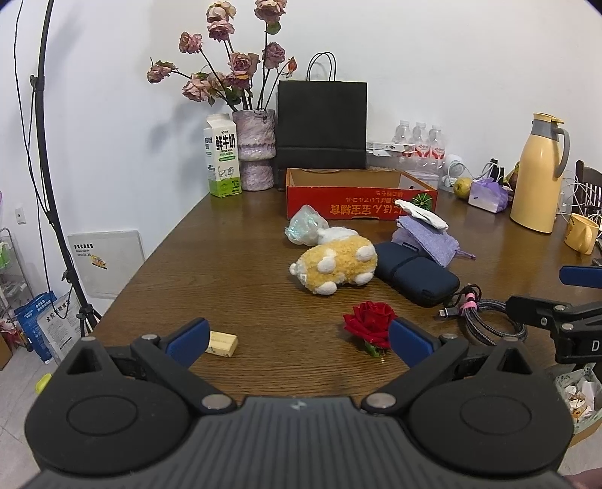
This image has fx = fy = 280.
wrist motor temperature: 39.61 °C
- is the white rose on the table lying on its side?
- the rose on the table is actually red, not white.
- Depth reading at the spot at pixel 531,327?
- About 0.256 m.
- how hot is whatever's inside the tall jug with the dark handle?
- i can't tell how hot it is from a photo.
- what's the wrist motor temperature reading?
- 39.61 °c
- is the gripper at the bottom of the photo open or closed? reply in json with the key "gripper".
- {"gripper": "open"}
